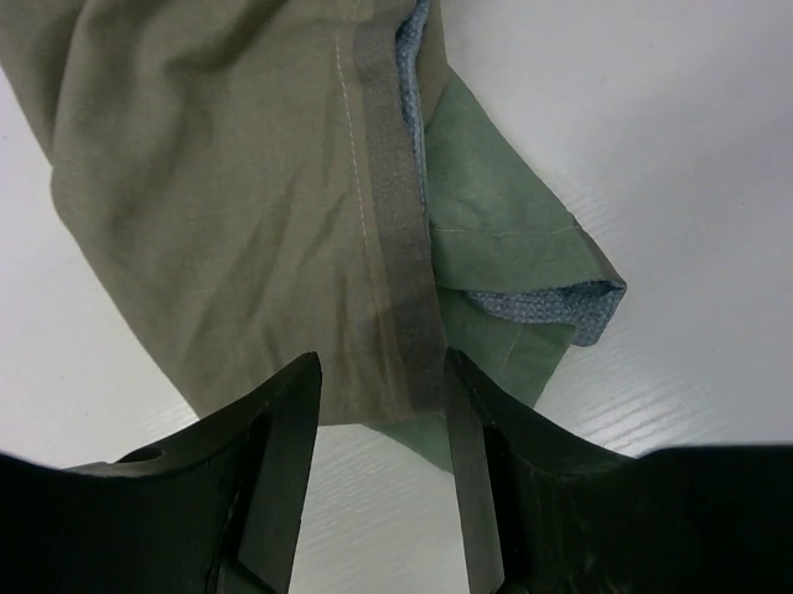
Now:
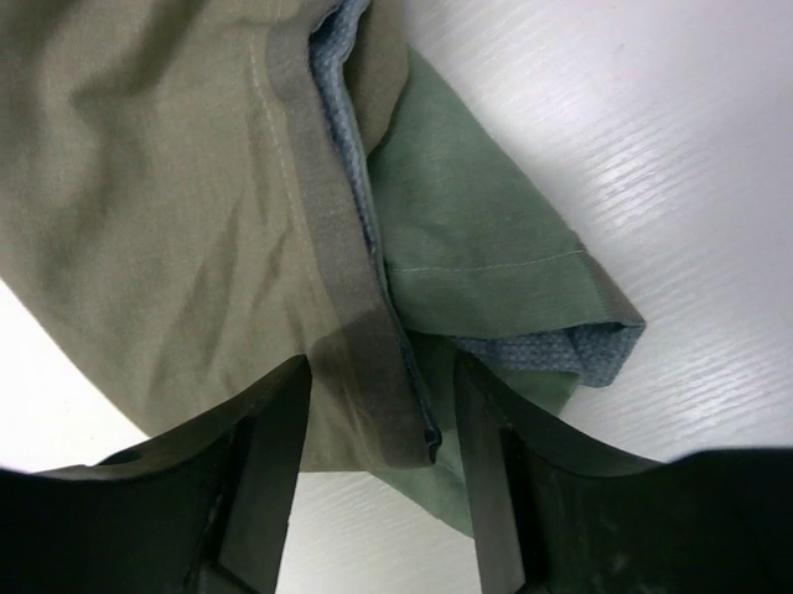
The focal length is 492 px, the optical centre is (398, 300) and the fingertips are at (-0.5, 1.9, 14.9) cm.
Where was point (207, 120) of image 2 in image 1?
[281, 97]
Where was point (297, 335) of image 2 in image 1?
[341, 289]
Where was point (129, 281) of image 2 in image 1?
[187, 234]
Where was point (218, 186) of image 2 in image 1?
[281, 155]
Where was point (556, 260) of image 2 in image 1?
[559, 233]
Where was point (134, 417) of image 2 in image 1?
[170, 368]
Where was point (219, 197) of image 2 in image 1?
[281, 165]
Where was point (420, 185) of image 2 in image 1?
[453, 166]
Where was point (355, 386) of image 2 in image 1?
[392, 332]
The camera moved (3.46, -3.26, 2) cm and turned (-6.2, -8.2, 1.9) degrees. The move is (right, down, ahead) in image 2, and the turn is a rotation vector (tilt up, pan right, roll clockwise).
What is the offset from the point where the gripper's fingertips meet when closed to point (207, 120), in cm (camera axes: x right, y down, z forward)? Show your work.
In image 1: (281, 97)
Lens distortion: small
With the camera's turn undone = (281, 97) rotated by (6.2, 8.2, -1.9) degrees = (342, 41)
Parallax in x = 342 - 207 = 135 px
Pixels from centre = 342 - 398 = -56 px
Depth = (focal length * move right - pixels from centre * move ahead) / parallax = (492 * 3.46 - (-56) * 2) / 135 = (1702.32 - (-112)) / 135 = 1814.32 / 135 = 13.4 cm
Right of the camera = (x - centre x) * depth / focal length = (207 - 398) * 13.4 / 492 = -5.2 cm
Down from the camera = (y - centre y) * depth / focal length = (120 - 300) * 13.4 / 492 = -4.9 cm
From the fingertips = (right, down, depth) - fingertips = (-5.2, -4.9, 13.4) - (-0.5, 1.9, 14.9) = (-4.7, -6.8, -1.5) cm
Between the fingers? no
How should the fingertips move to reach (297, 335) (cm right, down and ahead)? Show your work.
In image 1: (341, 289)
Lens distortion: small
With the camera's turn undone = (341, 289) rotated by (6.2, 8.2, -1.9) degrees = (410, 236)
Parallax in x = 410 - 297 = 113 px
Pixels from centre = 410 - 398 = 12 px
Depth = (focal length * move right - pixels from centre * move ahead) / parallax = (492 * 3.46 - 12 * 2) / 113 = (1702.32 - 24) / 113 = 1678.32 / 113 = 14.9 cm
Right of the camera = (x - centre x) * depth / focal length = (297 - 398) * 14.9 / 492 = -3.1 cm
Down from the camera = (y - centre y) * depth / focal length = (335 - 300) * 14.9 / 492 = 1.1 cm
From the fingertips = (right, down, depth) - fingertips = (-3.1, 1.1, 14.9) - (-0.5, 1.9, 14.9) = (-2.6, -0.8, 0.0) cm
Between the fingers? maybe
